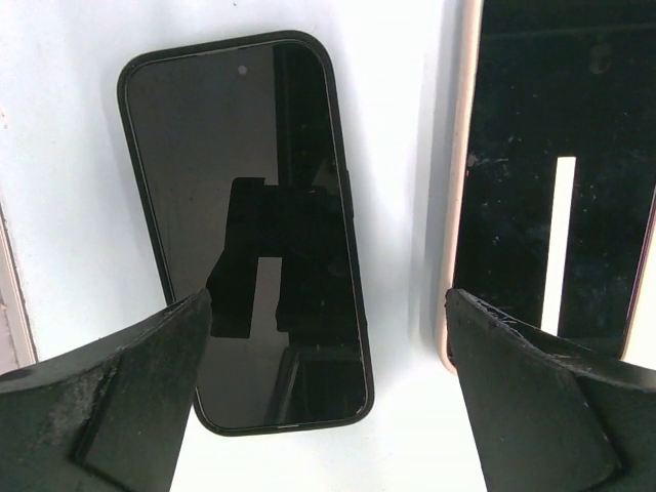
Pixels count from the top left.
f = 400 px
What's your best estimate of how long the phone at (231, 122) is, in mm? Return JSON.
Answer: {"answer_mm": 149}
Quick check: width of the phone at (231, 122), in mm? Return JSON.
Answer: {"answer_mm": 75}
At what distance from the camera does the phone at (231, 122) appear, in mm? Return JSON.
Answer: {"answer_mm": 138}
